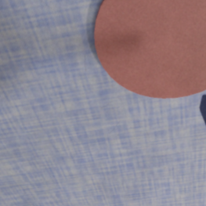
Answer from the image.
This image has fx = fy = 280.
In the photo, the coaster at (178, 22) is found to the right of the gripper.
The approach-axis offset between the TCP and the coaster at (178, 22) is 6 centimetres.
